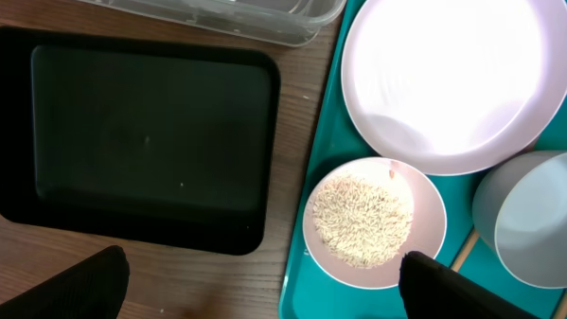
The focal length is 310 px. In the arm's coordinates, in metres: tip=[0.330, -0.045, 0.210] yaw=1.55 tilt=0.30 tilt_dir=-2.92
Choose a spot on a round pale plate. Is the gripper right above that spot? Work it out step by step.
Round pale plate: at (379, 277)
Spot straight below the gripper: (280, 154)
Offset right in the image ≈ 0.093 m
Offset up in the image ≈ -0.104 m
Image right, in the arm's axes = (cos(yaw), sin(yaw)) = (cos(1.55), sin(1.55)) = (0.021, 1.000)
Image up, in the arm's axes = (-sin(yaw), cos(yaw)) = (-1.000, 0.021)
Move = offset right × image right + offset up × image up = 0.093 × (0.021, 1.000) + (-0.104) × (-1.000, 0.021) = (0.106, 0.091) m
Target = tip + move = (0.330, -0.045) + (0.106, 0.091) = (0.436, 0.046) m
Length of the move = √(0.106² + 0.091²) = 0.140 m
Lined up (within 0.02 m)? 0.140 ≥ 0.02, so no
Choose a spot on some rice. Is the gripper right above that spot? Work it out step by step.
Rice: at (363, 206)
Spot straight below the gripper: (280, 154)
Offset right in the image ≈ 0.081 m
Offset up in the image ≈ -0.045 m
Image right, in the arm's axes = (cos(yaw), sin(yaw)) = (cos(1.55), sin(1.55)) = (0.021, 1.000)
Image up, in the arm's axes = (-sin(yaw), cos(yaw)) = (-1.000, 0.021)
Move = offset right × image right + offset up × image up = 0.081 × (0.021, 1.000) + (-0.045) × (-1.000, 0.021) = (0.047, 0.080) m
Target = tip + move = (0.330, -0.045) + (0.047, 0.080) = (0.377, 0.035) m
Length of the move = √(0.047² + 0.080²) = 0.093 m
Lined up (within 0.02 m)? 0.093 ≥ 0.02, so no
